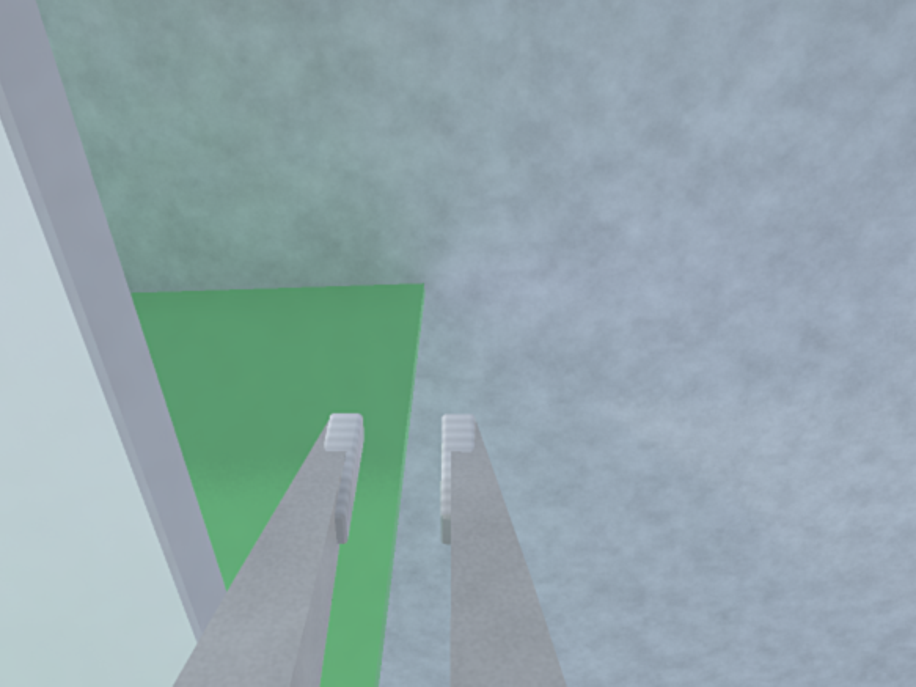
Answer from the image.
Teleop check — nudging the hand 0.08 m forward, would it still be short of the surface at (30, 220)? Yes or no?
no
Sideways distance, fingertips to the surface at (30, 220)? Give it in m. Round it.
left: 0.10
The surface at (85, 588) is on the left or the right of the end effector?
left
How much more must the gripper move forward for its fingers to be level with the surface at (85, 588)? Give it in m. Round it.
0.06
